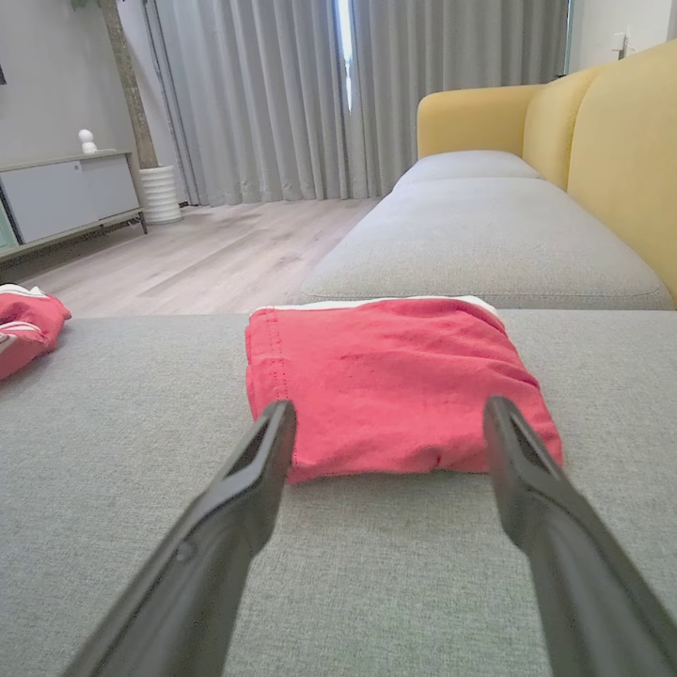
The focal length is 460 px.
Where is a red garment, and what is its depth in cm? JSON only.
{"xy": [388, 368], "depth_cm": 26.0}
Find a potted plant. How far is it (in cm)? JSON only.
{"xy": [163, 212], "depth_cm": 314.4}
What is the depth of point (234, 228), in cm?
292.9
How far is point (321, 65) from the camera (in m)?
3.29
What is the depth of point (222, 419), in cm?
30.8
